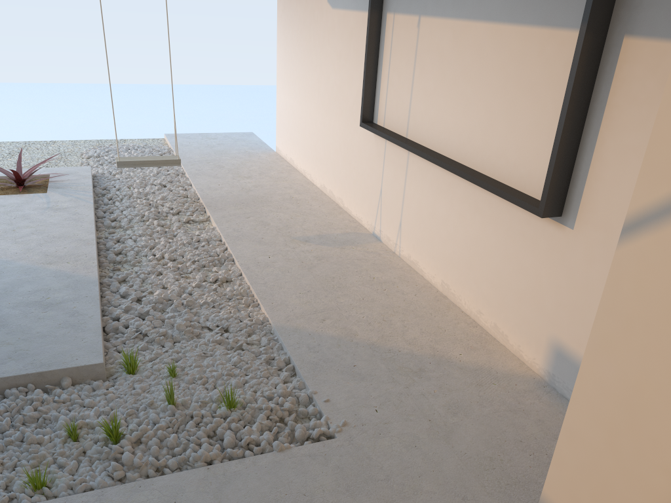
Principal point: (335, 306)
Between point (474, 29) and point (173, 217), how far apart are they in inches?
102

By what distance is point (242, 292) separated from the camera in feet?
11.1

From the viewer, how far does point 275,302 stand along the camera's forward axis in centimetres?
325

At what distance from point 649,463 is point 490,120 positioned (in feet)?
6.69

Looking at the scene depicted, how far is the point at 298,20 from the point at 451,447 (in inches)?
173

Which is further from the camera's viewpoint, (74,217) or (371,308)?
(74,217)

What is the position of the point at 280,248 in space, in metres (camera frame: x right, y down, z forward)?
(-0.37, -0.39, 3.96)

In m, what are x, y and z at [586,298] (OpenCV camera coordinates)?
(1.05, -0.03, 2.41)

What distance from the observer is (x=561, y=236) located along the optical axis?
98.3 inches

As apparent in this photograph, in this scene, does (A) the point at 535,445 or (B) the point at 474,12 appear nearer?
(A) the point at 535,445

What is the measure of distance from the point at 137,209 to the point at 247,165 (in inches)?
63.1

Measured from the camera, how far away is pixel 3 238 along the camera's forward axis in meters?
3.68

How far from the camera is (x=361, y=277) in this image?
362cm

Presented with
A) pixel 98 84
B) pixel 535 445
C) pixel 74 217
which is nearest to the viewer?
pixel 535 445

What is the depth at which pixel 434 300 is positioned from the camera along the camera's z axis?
11.1ft

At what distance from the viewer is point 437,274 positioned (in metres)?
3.51

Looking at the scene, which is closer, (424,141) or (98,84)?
(424,141)

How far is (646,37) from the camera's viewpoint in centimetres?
200

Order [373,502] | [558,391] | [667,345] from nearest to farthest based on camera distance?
[667,345], [373,502], [558,391]

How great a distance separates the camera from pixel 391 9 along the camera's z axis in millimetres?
3598

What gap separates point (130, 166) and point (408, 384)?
2.87 metres

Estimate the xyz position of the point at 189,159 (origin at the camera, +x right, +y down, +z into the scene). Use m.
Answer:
(-1.50, -1.50, 5.92)

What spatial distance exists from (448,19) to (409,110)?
60 cm
